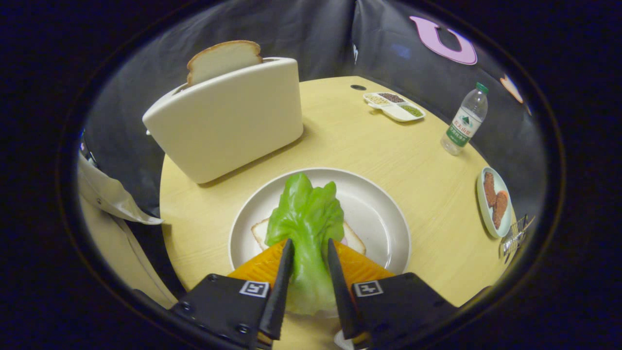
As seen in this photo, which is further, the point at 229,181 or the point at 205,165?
the point at 229,181

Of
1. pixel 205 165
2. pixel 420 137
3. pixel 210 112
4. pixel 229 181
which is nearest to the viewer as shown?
pixel 210 112

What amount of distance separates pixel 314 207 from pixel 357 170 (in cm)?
13.2

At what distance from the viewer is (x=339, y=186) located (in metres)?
0.198

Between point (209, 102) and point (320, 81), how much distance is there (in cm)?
48.5

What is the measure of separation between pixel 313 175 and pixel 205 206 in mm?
176

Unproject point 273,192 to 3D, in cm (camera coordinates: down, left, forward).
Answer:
(1.6, 5.1, 18.3)

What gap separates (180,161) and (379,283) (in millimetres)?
248

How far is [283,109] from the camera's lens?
19.1cm

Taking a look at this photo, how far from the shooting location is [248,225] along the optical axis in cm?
16.2

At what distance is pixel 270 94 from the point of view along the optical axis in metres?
0.159

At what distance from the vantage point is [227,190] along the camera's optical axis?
218 millimetres

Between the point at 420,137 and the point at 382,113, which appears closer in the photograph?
the point at 420,137

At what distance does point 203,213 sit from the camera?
0.195 metres

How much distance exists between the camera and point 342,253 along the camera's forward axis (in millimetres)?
109

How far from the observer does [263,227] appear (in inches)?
6.07

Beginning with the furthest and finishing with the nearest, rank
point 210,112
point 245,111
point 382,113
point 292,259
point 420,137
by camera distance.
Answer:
point 382,113 → point 420,137 → point 245,111 → point 210,112 → point 292,259

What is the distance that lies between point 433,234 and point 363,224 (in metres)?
0.118

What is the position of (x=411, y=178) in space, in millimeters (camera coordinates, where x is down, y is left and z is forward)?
(-5, -157, 230)

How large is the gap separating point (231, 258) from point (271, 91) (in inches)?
8.66

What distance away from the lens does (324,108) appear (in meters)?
0.342

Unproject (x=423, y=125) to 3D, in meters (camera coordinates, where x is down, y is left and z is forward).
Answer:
(-0.168, -0.282, 0.322)

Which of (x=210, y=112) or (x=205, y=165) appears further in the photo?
(x=205, y=165)
